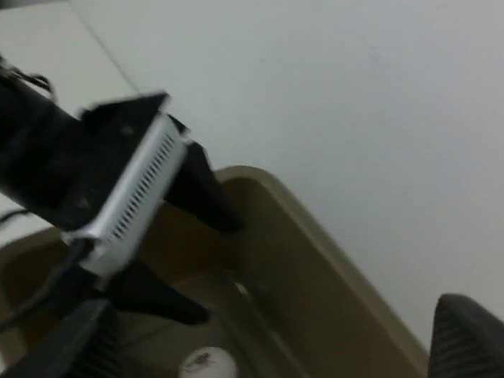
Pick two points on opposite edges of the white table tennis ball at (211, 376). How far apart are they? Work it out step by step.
Real size ~ 4.3 cm
Opposite edges: (178, 376), (237, 376)
Size in the image = 237 - 178 = 59 px
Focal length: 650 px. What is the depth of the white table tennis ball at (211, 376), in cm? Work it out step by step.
Depth = focal length * real size / size in the image = 650 * 4.3 / 59 = 47.4 cm
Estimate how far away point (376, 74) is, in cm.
40.5
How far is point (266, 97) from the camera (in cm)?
50.9
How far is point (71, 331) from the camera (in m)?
0.102
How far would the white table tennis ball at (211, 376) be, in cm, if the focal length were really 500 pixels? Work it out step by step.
Depth = focal length * real size / size in the image = 500 * 4.3 / 59 = 36.4 cm
